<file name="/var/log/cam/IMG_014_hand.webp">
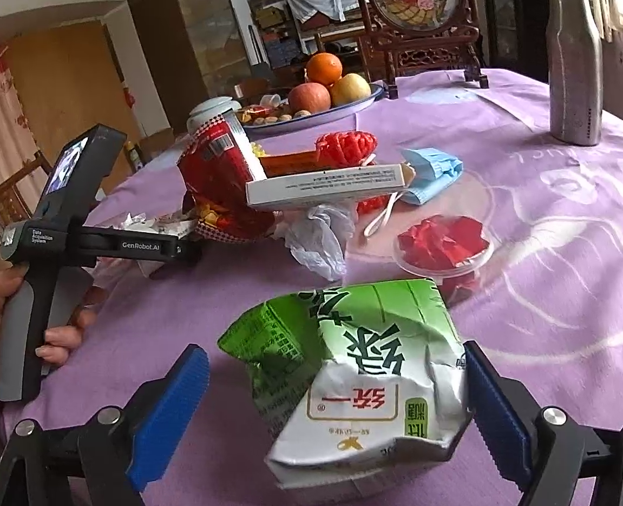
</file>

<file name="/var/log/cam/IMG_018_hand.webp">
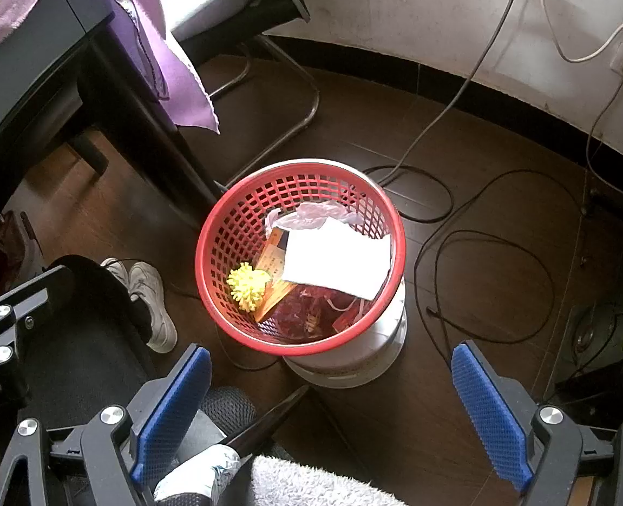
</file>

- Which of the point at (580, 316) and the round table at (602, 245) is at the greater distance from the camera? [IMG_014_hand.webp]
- Between the point at (580, 316) and the round table at (602, 245), the object deeper in the scene is the round table at (602, 245).
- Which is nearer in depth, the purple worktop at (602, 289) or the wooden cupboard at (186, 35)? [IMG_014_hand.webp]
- The purple worktop at (602, 289) and the wooden cupboard at (186, 35) differ in depth, and the closer of them is the purple worktop.
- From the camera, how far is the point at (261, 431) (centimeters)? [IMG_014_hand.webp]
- The point at (261, 431) sits 13.0 centimeters from the camera.
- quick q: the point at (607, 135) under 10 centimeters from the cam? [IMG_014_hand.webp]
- No
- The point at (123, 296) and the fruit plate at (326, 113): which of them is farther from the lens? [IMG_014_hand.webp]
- Of the two, the point at (123, 296) and the fruit plate at (326, 113), the farther is the fruit plate at (326, 113).
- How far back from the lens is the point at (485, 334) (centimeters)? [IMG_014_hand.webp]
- In camera coordinates, the point at (485, 334) has a depth of 14.5 centimeters.
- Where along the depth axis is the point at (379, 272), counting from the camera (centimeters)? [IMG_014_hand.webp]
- By my estimate, the point at (379, 272) is 20.8 centimeters from the camera.
